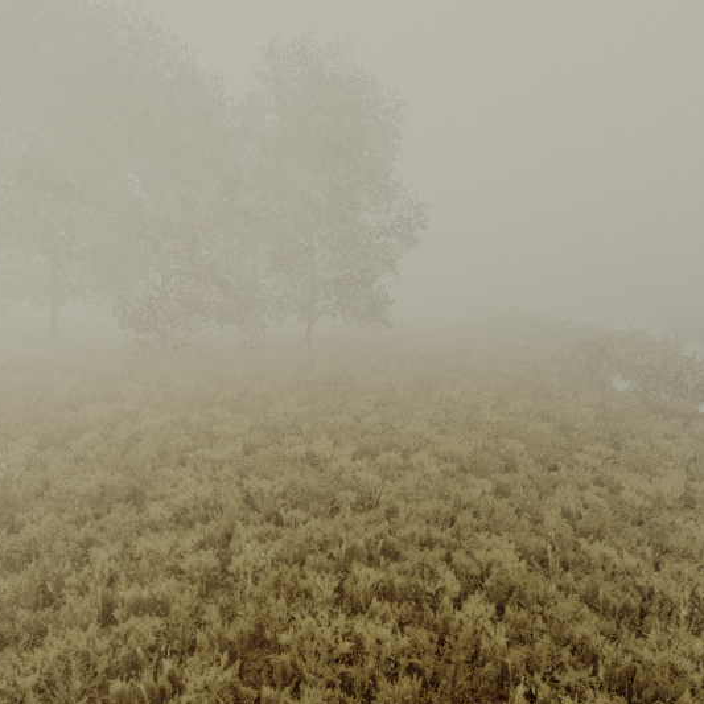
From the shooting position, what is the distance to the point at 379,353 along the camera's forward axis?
22334mm

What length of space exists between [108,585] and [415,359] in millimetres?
16352

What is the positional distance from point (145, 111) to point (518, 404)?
1746 cm

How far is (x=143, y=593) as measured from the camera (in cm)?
489

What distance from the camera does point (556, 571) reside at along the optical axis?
566cm

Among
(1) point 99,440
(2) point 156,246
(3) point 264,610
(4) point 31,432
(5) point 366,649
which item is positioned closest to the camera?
(5) point 366,649

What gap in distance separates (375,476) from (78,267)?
19.7 m

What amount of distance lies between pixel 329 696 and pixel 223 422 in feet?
24.6

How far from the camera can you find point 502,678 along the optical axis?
421 centimetres

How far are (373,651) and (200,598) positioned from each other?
2097mm

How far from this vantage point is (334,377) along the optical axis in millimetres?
14924

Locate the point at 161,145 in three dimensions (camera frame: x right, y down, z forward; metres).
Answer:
(-7.52, -8.15, 17.10)

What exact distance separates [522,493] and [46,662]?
6924mm

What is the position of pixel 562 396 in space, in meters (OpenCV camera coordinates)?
(7.36, 1.59, 14.59)

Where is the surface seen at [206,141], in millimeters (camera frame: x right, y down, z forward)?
(-5992, -8676, 17815)

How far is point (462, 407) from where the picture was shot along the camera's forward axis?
11.9 m

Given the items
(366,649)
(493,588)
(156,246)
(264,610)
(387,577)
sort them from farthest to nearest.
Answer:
(156,246), (387,577), (493,588), (264,610), (366,649)

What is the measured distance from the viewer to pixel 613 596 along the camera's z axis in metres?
5.16

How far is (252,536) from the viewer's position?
239 inches

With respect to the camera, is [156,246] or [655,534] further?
[156,246]

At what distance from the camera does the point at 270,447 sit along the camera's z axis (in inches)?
359

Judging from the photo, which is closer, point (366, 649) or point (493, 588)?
point (366, 649)

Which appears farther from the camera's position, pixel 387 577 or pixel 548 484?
pixel 548 484
